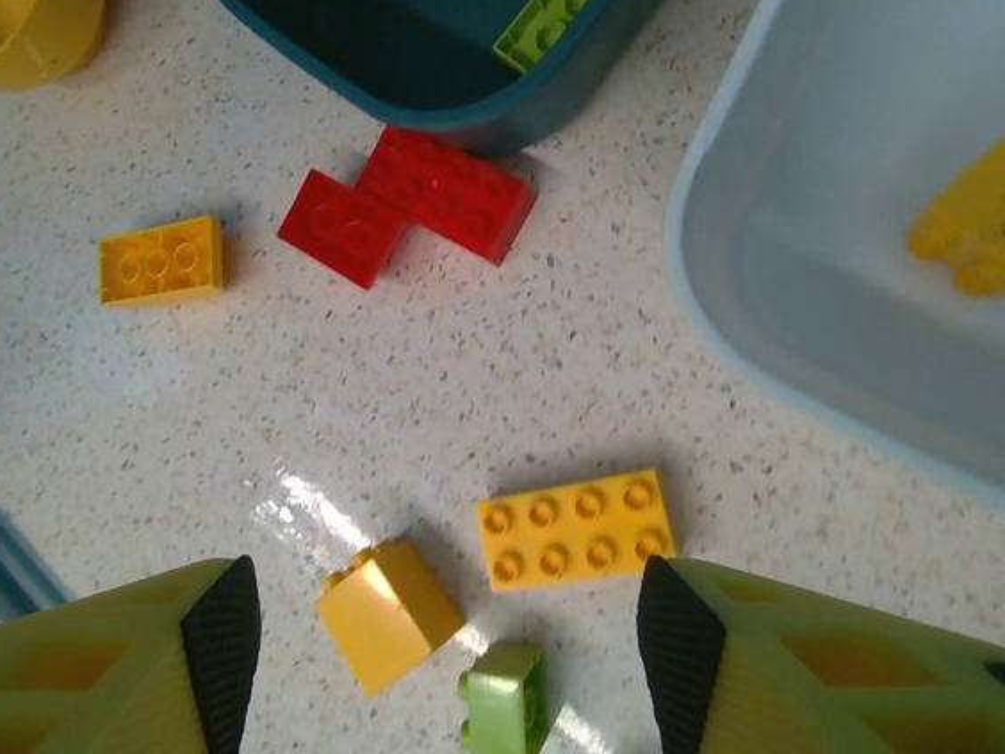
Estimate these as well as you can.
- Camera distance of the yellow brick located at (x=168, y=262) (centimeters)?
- roughly 30.7 centimeters
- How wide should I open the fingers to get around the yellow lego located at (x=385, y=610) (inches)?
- roughly 1.7 inches
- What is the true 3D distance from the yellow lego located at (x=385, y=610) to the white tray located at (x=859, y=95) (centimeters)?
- roughly 23.5 centimeters
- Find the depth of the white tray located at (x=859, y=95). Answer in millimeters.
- roughly 227 millimeters
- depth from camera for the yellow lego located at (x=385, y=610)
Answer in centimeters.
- roughly 24.2 centimeters
